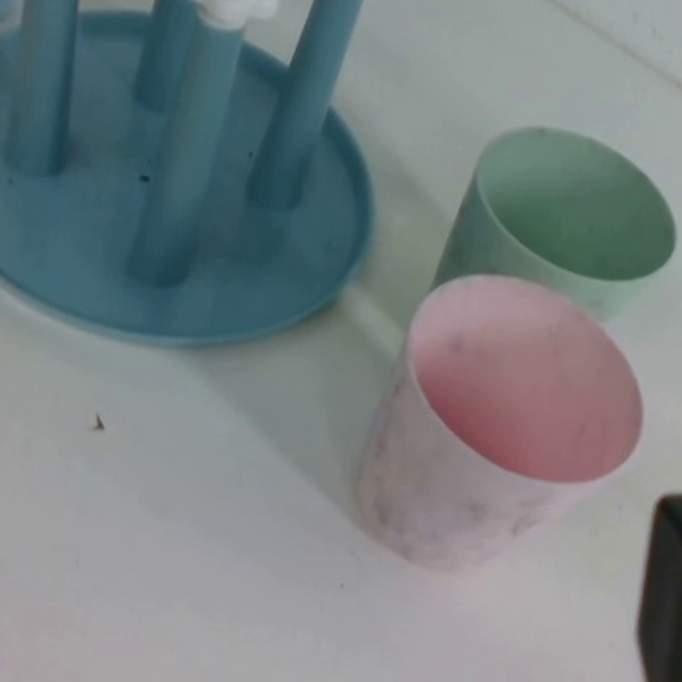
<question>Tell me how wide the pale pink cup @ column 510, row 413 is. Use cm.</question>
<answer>Looks like 7.0 cm.</answer>
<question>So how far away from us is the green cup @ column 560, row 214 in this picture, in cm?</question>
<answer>The depth is 42.3 cm.</answer>
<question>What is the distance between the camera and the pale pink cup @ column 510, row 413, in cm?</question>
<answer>37.5 cm.</answer>
